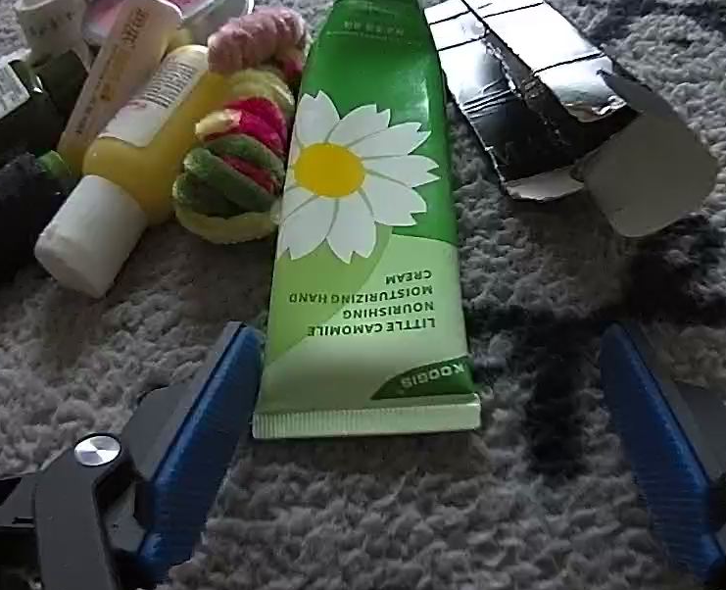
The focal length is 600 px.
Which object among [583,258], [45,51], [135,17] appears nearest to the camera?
[583,258]

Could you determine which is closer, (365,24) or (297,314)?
(297,314)

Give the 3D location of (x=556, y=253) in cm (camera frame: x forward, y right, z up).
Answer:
(13.5, 4.5, 0.9)

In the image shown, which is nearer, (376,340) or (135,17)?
(376,340)

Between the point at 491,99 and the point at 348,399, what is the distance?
0.325 feet

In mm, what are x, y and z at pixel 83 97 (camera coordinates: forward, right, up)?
(171, -90, 58)

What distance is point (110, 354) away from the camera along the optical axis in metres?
0.138

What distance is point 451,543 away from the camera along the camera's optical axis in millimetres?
106

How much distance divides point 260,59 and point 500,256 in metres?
0.090

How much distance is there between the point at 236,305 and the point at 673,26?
0.175 meters

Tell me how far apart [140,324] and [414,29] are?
0.118 metres

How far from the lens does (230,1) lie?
0.196 metres

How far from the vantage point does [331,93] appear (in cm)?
15.9

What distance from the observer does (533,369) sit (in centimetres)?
12.0

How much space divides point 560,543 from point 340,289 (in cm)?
6.8

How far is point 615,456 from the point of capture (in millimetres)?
108

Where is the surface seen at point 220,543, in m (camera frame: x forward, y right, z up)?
(0.112, -0.029, -0.050)

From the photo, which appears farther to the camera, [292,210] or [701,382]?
[292,210]

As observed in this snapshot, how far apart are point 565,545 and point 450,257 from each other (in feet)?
0.216

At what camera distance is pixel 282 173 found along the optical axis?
0.150 metres

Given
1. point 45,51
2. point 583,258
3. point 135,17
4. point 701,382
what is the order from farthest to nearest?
point 45,51 → point 135,17 → point 583,258 → point 701,382

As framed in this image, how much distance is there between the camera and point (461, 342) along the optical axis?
0.397 ft

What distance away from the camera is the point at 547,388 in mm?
118
